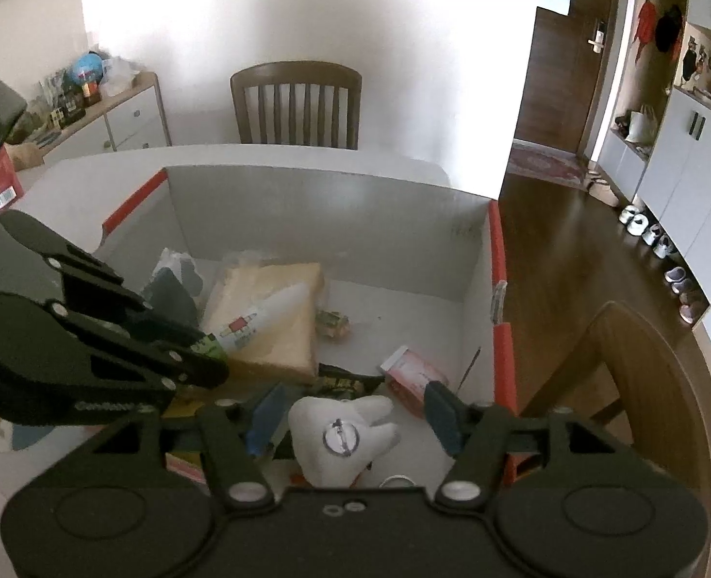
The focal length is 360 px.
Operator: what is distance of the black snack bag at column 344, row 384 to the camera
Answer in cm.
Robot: 22.4
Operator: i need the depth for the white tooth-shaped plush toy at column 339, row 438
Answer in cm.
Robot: 17.3
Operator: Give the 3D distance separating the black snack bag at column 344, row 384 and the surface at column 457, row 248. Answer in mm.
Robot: 137
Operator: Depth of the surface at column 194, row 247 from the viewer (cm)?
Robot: 34.2
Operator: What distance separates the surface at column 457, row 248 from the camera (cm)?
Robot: 27.5
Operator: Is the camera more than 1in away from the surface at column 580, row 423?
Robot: Yes.
